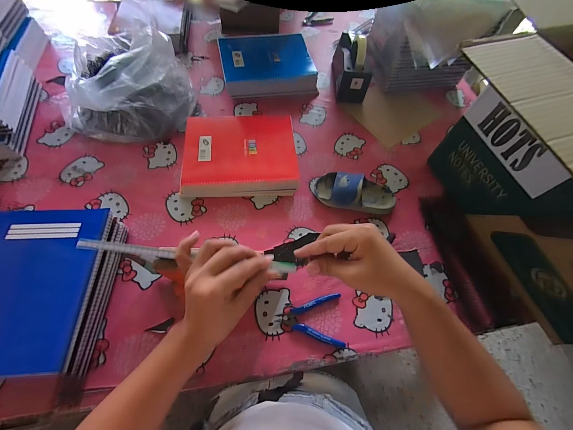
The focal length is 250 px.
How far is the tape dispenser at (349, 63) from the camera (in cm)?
72.7
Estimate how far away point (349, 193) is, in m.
0.526
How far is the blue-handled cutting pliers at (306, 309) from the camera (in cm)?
44.8
